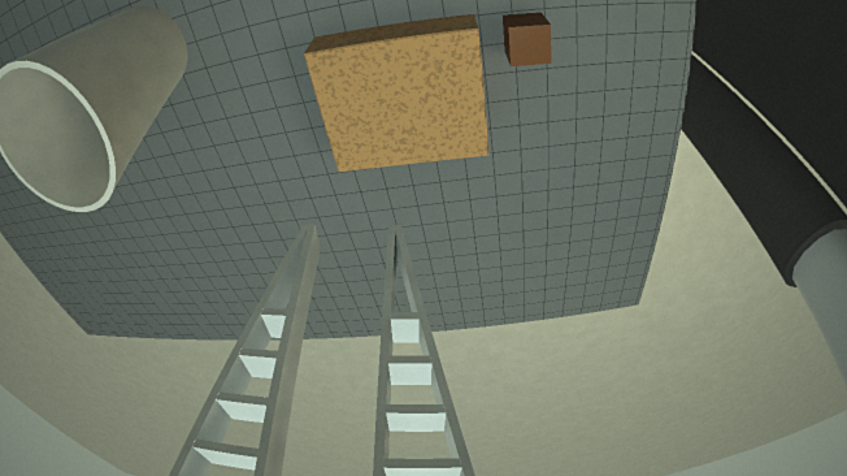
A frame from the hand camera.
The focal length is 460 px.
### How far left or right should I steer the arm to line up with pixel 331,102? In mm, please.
Should be 28 mm to the left.

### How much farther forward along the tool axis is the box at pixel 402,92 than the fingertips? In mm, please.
117 mm in the pointing direction.

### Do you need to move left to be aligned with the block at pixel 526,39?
no

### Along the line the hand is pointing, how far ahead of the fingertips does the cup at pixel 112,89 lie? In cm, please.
Looks like 6.3 cm.

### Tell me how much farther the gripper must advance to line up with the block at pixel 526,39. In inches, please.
That'd be 4.8 in.

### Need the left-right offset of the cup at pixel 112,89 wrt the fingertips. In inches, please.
For the cup at pixel 112,89: 4.3 in to the left.

